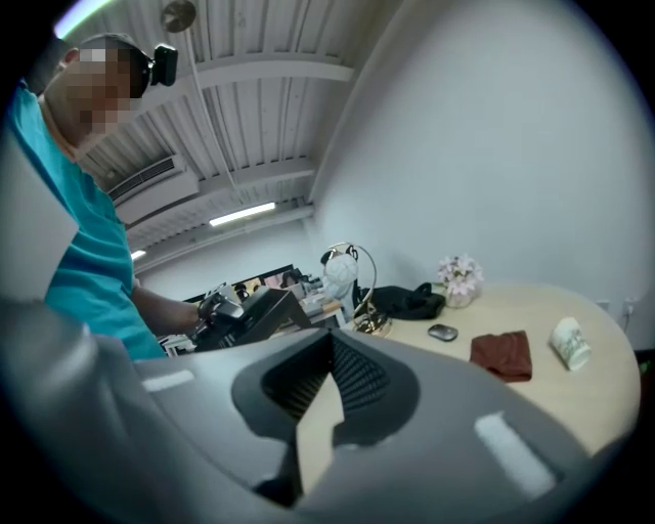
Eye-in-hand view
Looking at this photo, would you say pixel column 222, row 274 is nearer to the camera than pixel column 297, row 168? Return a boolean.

false

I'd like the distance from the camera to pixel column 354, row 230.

roughly 7.1 feet

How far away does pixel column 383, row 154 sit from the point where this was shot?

roughly 4.1 feet

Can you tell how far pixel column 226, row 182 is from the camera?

roughly 6.3 feet

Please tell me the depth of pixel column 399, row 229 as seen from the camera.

roughly 4.6 feet

